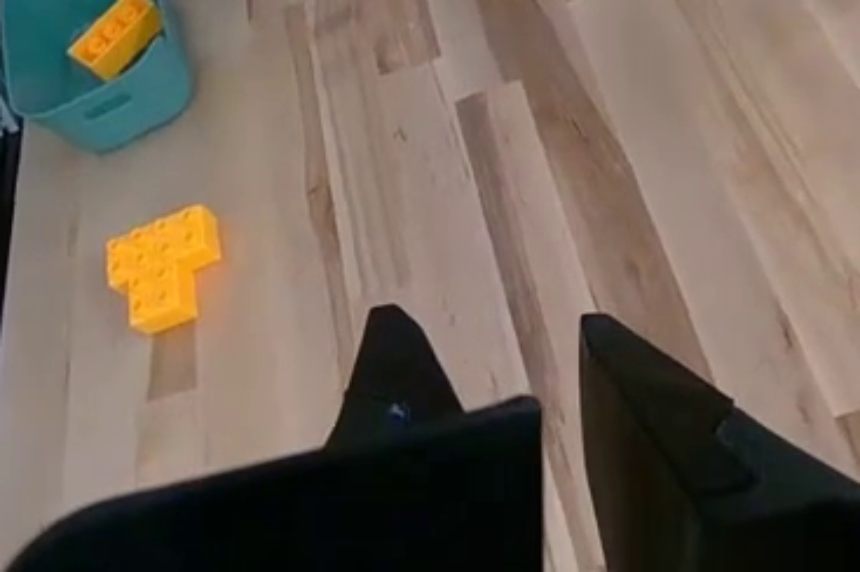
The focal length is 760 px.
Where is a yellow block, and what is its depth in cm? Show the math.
Position in the image: (120, 33)
Edge pixels: (87, 67), (152, 2)
Apparent span = sqrt((152 - 87)^2 + (67 - 2)^2) = 92 px
True span: about 6.5 cm
Distance from the camera = focal length * true span / apparent span = 760 * 6.5 / 92 = 53.7 cm
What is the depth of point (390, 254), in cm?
43.9
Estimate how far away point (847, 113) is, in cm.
41.8
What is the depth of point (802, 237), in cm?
39.1
